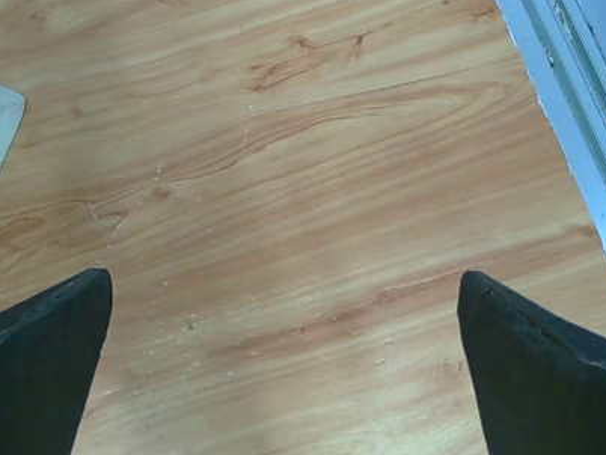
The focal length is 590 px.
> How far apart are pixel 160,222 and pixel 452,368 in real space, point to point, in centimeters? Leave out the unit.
20.8
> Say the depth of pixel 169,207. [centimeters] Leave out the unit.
38.5
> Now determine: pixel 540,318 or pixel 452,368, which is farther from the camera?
pixel 452,368
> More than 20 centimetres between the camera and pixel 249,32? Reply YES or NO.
YES
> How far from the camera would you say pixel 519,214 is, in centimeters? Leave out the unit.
37.9
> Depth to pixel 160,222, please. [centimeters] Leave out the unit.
38.4
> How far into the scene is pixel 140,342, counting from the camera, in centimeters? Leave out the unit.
37.2
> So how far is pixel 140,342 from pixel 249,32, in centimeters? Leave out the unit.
22.0
